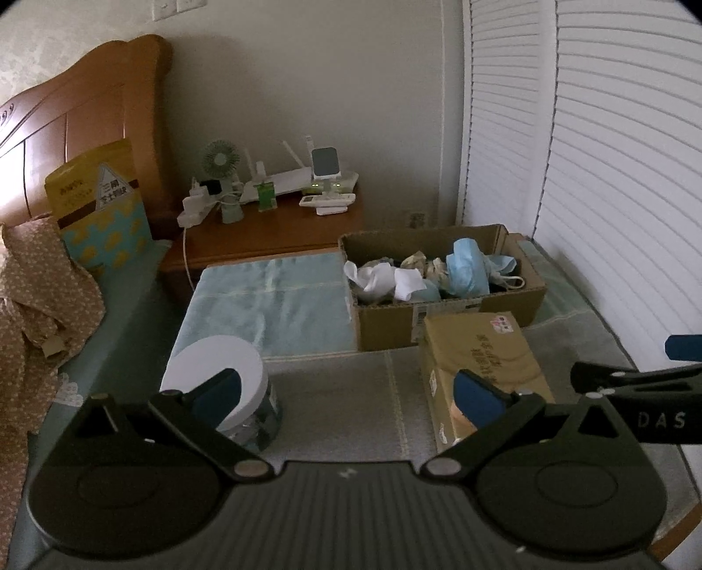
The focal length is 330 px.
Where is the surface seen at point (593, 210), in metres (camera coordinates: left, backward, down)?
(-0.357, -0.361, -0.122)

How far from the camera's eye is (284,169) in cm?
93.6

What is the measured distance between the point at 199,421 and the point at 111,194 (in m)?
0.809

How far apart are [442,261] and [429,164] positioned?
2.138ft

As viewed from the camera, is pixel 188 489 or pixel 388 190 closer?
pixel 188 489

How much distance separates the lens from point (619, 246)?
0.318 metres

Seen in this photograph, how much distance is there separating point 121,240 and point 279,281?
1.718ft

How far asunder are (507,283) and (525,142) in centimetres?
39.0

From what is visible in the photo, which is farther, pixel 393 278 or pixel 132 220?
pixel 132 220

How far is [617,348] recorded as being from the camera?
1.007 ft

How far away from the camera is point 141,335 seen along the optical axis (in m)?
0.591

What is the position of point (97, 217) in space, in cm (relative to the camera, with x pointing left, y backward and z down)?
(59.4, -59.7, -18.3)

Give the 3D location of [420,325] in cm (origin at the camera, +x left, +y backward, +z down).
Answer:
(-7.7, -33.3, 3.2)

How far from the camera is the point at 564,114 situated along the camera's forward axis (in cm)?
37.0

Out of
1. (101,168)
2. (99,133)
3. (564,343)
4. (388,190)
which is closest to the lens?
(564,343)

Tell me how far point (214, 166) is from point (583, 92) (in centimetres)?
77.1

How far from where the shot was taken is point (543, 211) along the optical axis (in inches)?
19.59

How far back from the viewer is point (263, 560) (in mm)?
35

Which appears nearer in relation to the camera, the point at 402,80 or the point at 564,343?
the point at 564,343

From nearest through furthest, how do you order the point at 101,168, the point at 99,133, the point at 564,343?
the point at 564,343 → the point at 101,168 → the point at 99,133

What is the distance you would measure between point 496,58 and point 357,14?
407mm

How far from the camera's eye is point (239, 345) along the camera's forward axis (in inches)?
11.03

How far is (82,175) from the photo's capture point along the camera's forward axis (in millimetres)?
529
